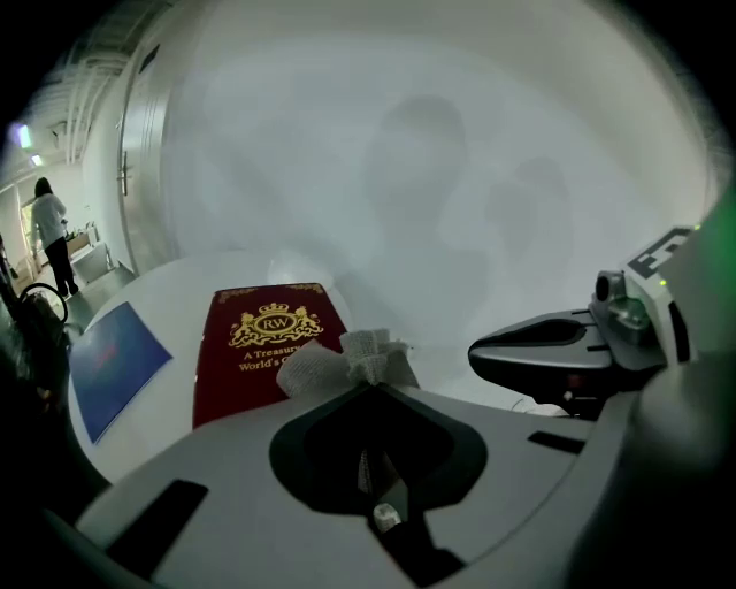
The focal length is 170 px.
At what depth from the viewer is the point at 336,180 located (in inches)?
14.46

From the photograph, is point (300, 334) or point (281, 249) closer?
point (300, 334)

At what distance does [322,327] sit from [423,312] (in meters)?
0.38

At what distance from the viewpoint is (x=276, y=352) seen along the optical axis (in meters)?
0.15

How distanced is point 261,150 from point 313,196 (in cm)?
21.4

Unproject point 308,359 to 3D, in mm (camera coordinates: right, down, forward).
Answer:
(-47, 48, 123)

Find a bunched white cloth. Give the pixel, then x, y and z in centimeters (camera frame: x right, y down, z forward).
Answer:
[351, 360], at (-1.4, 4.5, 11.6)

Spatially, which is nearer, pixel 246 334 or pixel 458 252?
pixel 246 334

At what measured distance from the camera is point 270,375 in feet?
0.43

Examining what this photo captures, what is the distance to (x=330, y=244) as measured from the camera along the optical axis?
0.45m

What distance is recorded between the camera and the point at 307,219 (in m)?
0.43

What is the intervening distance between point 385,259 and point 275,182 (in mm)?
370

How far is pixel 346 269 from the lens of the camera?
0.48 meters

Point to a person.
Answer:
(50,231)

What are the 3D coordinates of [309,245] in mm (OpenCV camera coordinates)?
(-172, -142, 464)

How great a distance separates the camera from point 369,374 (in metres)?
0.11

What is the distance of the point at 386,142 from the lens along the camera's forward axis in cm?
30.8

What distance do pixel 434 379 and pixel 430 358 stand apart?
0.08 meters

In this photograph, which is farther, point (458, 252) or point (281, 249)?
point (281, 249)
